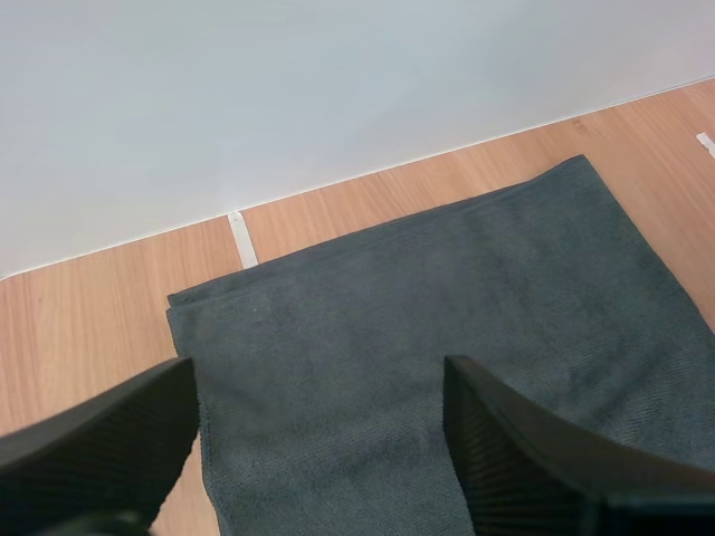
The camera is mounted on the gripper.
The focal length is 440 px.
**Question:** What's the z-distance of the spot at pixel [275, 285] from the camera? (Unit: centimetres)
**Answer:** ~33.5 centimetres.

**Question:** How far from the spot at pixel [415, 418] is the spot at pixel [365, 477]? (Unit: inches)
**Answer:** ~2.0 inches.

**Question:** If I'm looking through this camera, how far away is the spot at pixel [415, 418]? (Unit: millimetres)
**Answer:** ~300 millimetres.

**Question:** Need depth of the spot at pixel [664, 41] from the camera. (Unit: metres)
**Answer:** ~0.364 metres.

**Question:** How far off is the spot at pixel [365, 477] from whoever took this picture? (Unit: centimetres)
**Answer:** ~28.5 centimetres.

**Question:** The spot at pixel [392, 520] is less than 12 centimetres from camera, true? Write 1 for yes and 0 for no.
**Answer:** 0

